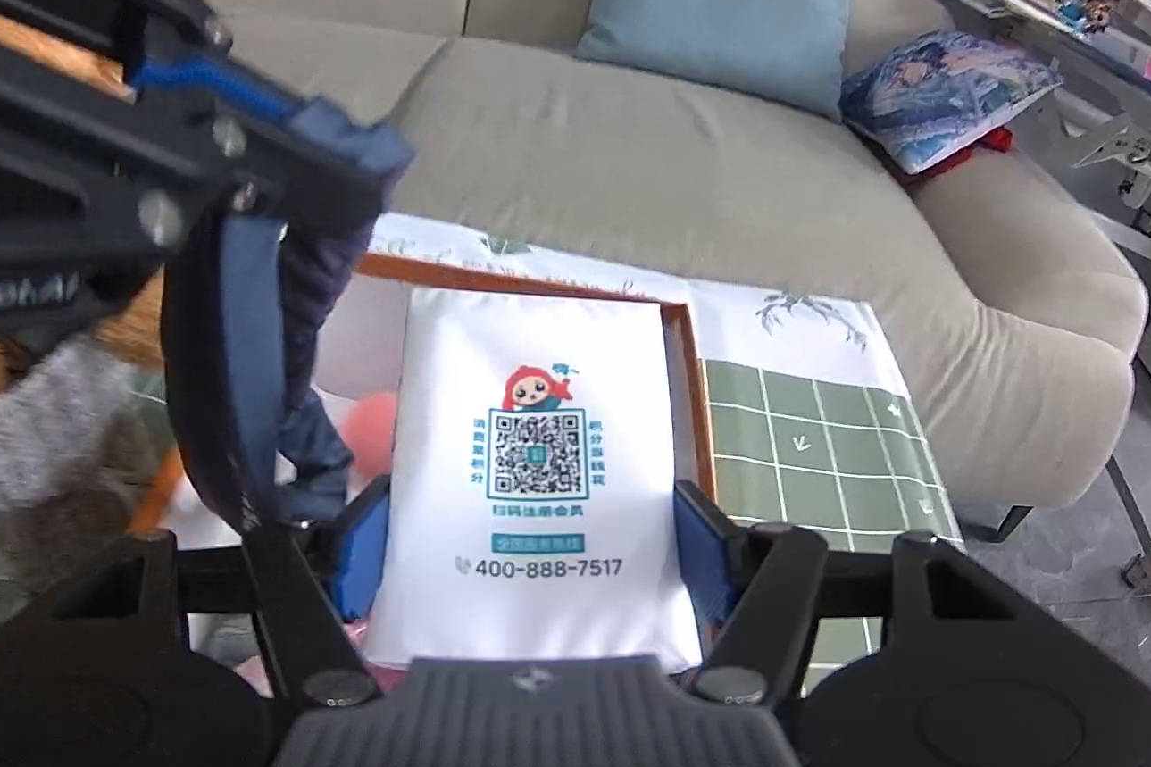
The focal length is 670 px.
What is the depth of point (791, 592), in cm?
7.3
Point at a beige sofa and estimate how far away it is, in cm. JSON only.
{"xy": [637, 162], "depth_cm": 71.0}
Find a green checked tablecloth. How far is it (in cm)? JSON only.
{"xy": [815, 438], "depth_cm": 44.1}
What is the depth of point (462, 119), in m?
0.74
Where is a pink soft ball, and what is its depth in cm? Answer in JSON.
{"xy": [368, 431], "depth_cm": 34.3}
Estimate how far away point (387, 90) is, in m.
0.81
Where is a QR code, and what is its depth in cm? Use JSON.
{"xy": [535, 448], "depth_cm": 12.9}
